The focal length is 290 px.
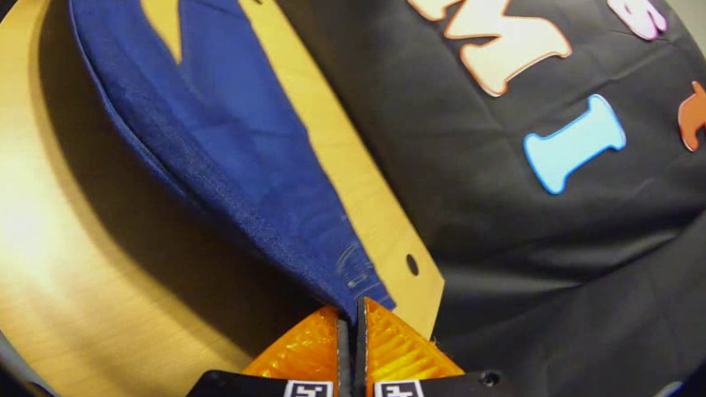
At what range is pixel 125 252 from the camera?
159 millimetres

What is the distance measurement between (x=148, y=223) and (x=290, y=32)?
2.273ft

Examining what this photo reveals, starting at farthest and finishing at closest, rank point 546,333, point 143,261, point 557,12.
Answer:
point 546,333
point 557,12
point 143,261

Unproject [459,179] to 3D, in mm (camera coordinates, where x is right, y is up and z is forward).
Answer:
(241, 47, 616)

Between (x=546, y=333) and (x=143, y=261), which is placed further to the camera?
(x=546, y=333)

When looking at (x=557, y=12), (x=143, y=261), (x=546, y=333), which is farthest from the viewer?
(x=546, y=333)

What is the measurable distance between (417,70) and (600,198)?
1.895ft

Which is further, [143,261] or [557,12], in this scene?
[557,12]

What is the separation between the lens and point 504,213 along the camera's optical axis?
0.606 metres

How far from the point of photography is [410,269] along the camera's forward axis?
1.858ft

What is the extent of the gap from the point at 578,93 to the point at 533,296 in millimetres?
620

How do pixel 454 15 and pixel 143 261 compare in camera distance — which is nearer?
pixel 143 261

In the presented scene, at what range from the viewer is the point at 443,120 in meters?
0.585

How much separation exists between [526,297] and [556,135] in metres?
0.503

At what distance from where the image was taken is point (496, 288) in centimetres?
68.7

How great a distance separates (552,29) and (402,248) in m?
0.677

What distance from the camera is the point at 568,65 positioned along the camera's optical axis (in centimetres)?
44.7

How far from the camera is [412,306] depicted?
0.489 m

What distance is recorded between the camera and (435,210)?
66.9cm

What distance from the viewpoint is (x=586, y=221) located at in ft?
1.786

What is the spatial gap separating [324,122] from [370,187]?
0.582ft

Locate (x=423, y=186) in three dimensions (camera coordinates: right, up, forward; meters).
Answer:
(0.166, 0.031, 0.658)

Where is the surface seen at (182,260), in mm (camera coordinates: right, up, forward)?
(-137, -59, 197)
